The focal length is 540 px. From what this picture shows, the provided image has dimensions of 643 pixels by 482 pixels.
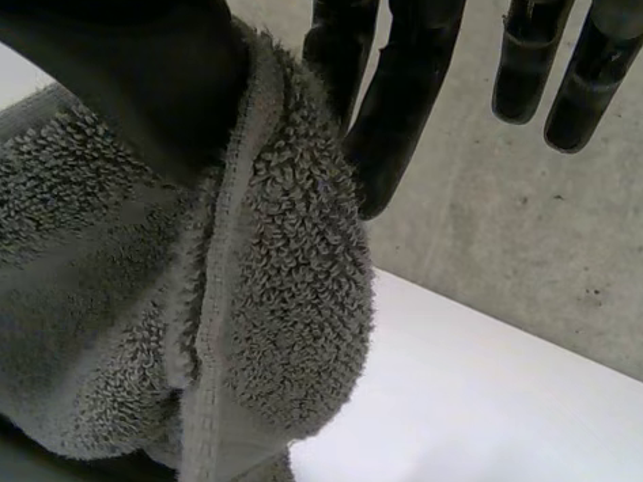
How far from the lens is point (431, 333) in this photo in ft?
1.944

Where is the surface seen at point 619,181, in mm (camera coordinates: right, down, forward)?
(327, -66, 568)

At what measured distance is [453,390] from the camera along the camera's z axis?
0.498m

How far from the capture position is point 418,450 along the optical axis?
420mm

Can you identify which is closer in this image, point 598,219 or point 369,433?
point 369,433

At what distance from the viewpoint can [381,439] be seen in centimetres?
42.5

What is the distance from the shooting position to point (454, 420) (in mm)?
459

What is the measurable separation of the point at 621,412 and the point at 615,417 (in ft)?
0.058

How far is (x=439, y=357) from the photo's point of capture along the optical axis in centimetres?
54.8

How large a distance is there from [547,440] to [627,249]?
0.247 metres

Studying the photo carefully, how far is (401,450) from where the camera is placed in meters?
0.417

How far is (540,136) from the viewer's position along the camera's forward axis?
614 millimetres

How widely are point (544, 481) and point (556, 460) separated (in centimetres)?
3.1

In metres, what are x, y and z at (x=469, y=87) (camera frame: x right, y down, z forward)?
(0.183, -0.189, 0.657)

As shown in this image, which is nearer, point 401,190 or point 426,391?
point 426,391

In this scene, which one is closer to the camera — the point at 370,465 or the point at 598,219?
the point at 370,465

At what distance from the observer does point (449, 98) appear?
0.674 metres

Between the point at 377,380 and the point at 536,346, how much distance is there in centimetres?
22.3

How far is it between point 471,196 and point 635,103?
20.8cm

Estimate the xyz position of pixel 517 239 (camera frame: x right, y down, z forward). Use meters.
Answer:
(0.239, -0.002, 0.641)

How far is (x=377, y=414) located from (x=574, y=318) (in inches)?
11.86
